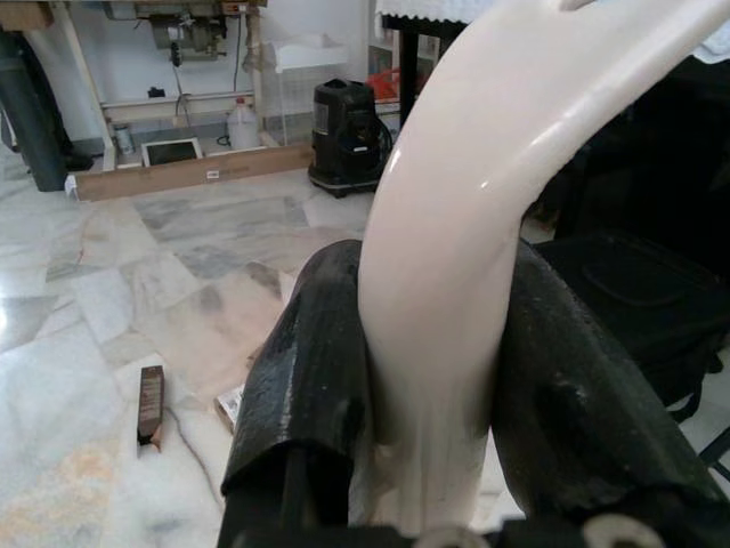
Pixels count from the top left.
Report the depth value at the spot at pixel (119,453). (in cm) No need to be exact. 87
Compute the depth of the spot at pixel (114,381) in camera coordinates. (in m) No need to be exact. 1.02
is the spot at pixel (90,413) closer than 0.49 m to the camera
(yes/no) no
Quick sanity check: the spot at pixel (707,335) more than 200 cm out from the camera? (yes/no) no
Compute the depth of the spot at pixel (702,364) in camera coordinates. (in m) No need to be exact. 0.90
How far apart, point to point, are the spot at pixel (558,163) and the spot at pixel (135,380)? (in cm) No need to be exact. 113
